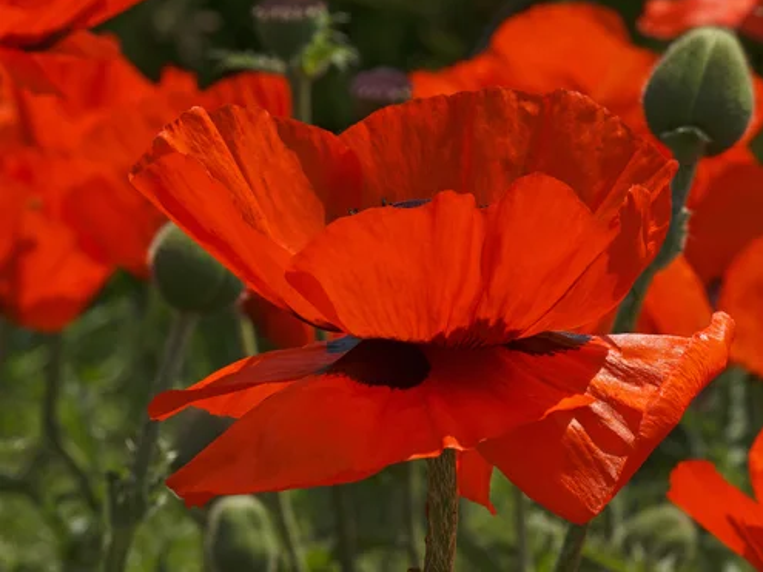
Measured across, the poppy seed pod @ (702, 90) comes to 0.03 meters.
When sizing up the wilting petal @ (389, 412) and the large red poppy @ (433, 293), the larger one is the large red poppy.
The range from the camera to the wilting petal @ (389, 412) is 0.50 meters.
